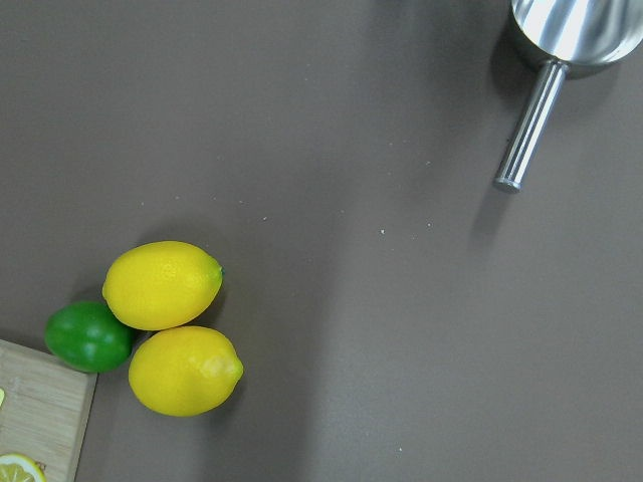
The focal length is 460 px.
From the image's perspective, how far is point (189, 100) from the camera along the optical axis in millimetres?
393

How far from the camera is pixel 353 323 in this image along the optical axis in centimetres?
37.7

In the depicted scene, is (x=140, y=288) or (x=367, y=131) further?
(x=367, y=131)

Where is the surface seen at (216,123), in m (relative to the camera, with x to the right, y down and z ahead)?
(-0.089, -0.098, 0.390)

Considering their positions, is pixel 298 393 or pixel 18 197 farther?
pixel 18 197

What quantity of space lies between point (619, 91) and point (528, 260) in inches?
5.77

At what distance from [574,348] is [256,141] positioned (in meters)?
0.30

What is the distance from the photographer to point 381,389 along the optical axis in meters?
0.37

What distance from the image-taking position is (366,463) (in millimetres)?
375

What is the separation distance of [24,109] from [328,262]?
0.30 m

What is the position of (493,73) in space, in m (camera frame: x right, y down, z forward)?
(0.135, -0.131, 0.366)

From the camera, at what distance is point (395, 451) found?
1.222ft

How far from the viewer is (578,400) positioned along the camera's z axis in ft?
1.17

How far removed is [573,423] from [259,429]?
0.25 m

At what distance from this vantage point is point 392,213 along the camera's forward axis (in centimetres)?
37.4

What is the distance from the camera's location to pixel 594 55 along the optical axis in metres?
0.32

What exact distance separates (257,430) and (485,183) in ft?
0.90

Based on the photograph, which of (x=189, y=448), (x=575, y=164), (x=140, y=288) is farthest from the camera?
(x=189, y=448)

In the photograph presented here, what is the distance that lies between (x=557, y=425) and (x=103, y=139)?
1.438 feet

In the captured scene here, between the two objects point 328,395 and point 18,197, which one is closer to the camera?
point 328,395

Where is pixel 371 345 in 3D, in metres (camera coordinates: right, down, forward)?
(0.039, 0.086, 0.375)

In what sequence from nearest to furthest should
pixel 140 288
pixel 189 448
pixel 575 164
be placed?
pixel 140 288
pixel 575 164
pixel 189 448

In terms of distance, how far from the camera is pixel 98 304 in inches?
14.64
